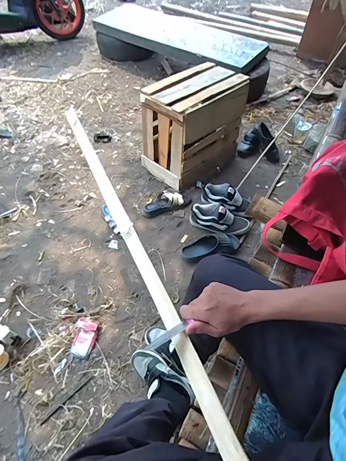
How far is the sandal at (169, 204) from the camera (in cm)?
144.0
